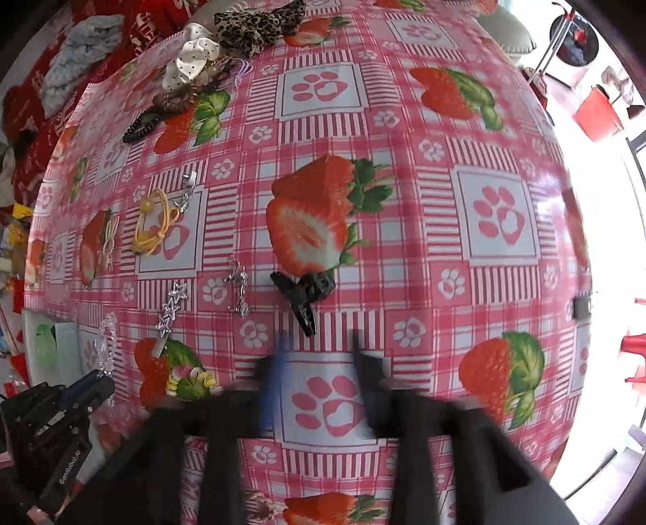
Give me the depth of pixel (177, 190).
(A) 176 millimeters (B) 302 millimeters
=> (A)
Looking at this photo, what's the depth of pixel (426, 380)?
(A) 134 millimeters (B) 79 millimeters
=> (A)
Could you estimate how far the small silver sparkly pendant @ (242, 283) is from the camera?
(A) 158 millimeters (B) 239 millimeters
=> (A)
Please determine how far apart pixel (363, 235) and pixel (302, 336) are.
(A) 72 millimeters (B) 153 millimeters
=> (A)
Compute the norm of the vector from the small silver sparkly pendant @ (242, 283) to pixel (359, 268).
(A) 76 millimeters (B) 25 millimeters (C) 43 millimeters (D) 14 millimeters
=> (A)
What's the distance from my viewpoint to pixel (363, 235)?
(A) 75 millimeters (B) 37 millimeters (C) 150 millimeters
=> (C)
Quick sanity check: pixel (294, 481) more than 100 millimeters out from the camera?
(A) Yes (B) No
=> (A)
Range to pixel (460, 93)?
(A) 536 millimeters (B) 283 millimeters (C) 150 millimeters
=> (C)
